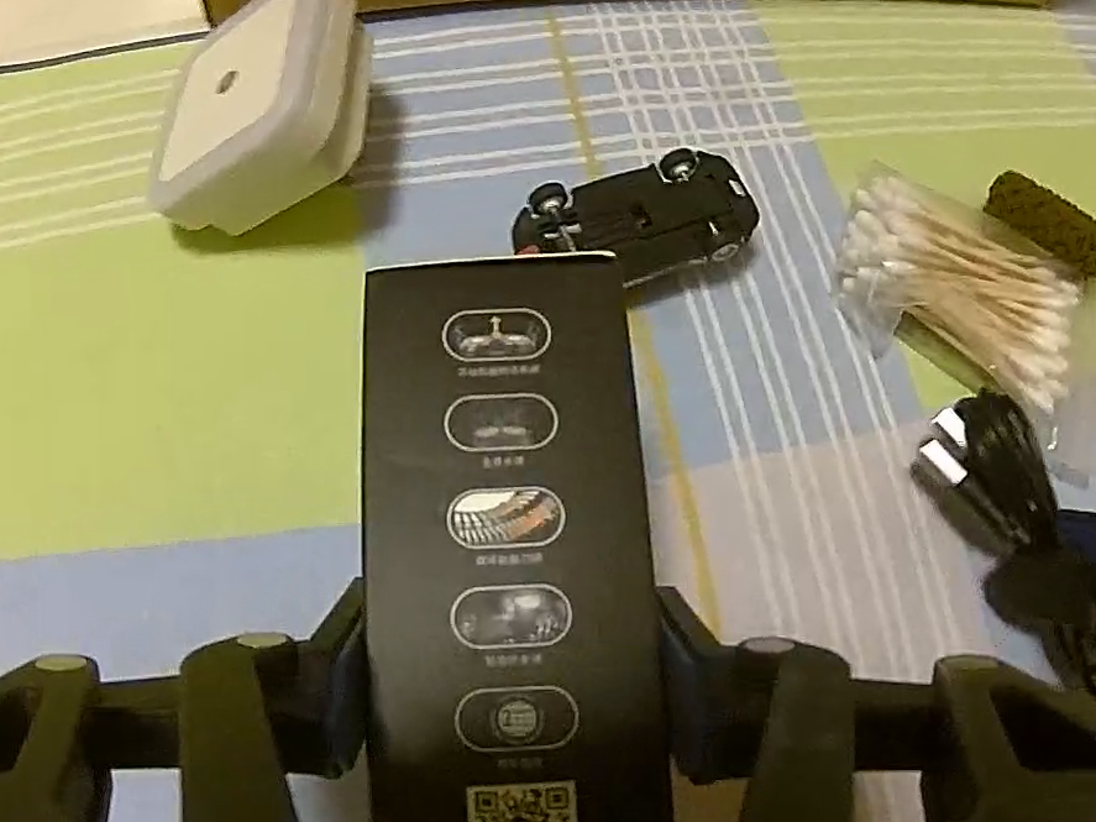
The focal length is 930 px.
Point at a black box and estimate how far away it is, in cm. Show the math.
Pixel: (513, 626)
Edge pixels: (364, 564), (650, 551)
Size in the image = sqrt((650 - 364)^2 + (564 - 551)^2) = 286 px
Physical size ≈ 4.0 cm
Depth = focal length * physical size / size in the image = 930 * 4.0 / 286 = 13.0 cm
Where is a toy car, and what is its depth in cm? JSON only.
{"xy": [670, 213], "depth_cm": 23.9}
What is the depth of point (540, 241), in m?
0.236
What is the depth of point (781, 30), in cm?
29.9
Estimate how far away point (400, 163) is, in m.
0.264
